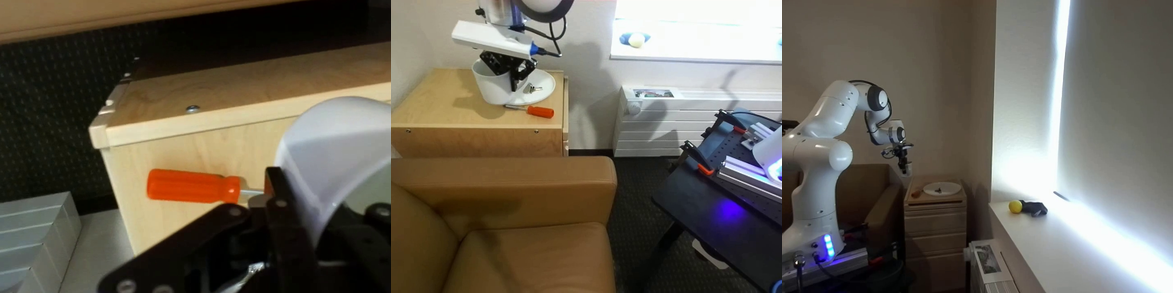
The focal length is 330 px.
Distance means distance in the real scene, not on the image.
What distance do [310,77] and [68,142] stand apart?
94.1 centimetres

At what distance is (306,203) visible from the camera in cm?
12.2

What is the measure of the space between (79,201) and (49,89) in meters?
0.388

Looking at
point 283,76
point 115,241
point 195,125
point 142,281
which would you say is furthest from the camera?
point 115,241

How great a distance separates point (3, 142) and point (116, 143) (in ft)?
3.159

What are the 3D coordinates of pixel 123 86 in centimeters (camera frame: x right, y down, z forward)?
(-9.5, -8.0, 45.2)

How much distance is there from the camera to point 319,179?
0.397ft

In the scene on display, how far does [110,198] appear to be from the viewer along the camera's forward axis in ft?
3.836

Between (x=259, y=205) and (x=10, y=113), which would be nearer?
(x=259, y=205)

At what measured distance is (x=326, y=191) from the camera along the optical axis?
11.3cm

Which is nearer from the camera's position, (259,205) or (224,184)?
(259,205)

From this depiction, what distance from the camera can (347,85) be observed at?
0.308 m

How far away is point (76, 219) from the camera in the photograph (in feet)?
3.290

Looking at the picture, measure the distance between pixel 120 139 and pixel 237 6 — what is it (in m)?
0.169

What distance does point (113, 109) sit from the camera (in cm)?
35.8

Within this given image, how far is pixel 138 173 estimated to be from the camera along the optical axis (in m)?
0.321

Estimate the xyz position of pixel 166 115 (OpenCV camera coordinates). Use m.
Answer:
(-0.026, -0.029, 0.307)

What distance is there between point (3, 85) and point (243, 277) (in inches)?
43.30

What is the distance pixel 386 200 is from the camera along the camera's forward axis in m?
0.177

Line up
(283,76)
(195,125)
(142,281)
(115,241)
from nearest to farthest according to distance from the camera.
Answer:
(142,281) → (195,125) → (283,76) → (115,241)

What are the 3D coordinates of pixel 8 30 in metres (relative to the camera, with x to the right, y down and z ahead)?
(-0.164, -0.103, 0.312)

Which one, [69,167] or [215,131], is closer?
[215,131]

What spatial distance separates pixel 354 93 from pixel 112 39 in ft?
2.717
